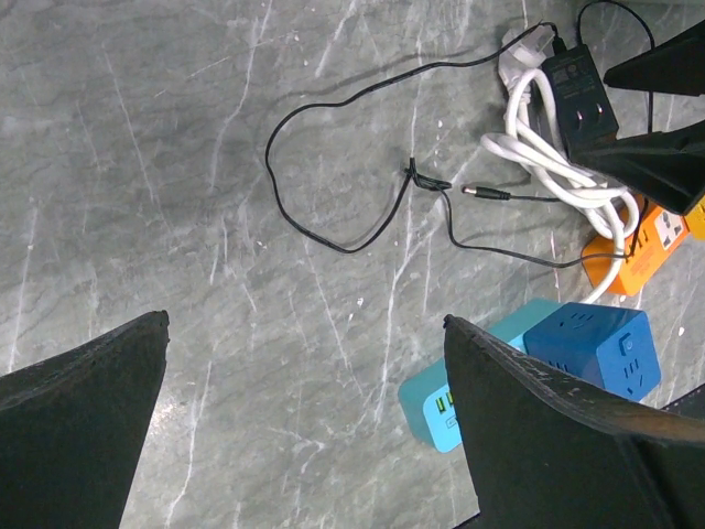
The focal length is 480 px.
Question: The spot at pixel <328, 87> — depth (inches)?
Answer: 12.4 in.

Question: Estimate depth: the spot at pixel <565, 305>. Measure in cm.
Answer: 38.7 cm.

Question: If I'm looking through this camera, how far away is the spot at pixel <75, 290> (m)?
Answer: 0.255 m.

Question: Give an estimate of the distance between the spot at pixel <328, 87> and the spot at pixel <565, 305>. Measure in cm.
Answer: 24.9 cm.

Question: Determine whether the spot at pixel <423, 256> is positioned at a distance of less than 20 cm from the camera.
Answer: Nope.

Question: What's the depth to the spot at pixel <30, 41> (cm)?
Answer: 23.6 cm.

